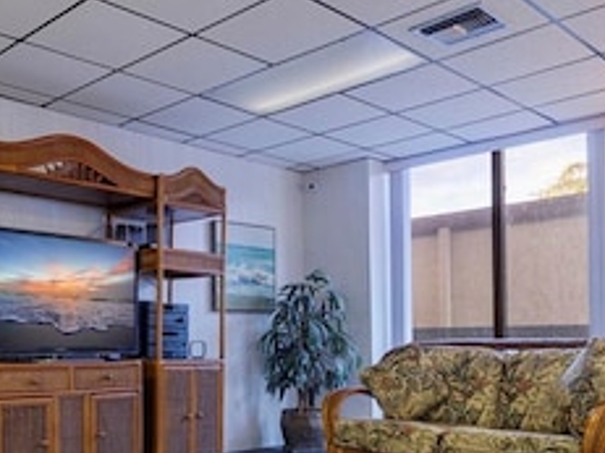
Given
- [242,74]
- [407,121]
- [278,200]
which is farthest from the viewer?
[278,200]

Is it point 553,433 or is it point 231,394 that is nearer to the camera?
point 553,433

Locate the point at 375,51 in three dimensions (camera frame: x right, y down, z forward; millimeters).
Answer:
(341, -916, 4148)

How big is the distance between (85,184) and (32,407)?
4.85 ft

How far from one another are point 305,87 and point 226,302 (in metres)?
2.03

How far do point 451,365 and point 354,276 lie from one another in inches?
86.0

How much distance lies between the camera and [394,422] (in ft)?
12.7

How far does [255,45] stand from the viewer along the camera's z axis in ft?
12.9

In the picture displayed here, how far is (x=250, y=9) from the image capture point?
11.6ft

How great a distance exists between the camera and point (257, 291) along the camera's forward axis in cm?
616

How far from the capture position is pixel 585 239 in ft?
18.9

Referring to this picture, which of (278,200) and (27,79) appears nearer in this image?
(27,79)

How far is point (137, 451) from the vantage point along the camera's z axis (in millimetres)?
4196

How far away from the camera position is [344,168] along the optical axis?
6.56m

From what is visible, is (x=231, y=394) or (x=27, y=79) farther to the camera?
(x=231, y=394)

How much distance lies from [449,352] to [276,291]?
7.55ft

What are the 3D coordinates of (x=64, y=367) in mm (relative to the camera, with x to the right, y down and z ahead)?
(-1449, 854, 3890)

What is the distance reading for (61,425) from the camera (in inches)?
149

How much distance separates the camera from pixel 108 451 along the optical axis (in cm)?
403

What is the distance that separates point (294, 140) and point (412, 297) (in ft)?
6.04

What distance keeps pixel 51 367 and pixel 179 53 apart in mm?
1942

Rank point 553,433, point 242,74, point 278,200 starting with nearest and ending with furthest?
point 553,433
point 242,74
point 278,200

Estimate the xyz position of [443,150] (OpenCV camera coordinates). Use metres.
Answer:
(1.09, -0.56, 6.28)
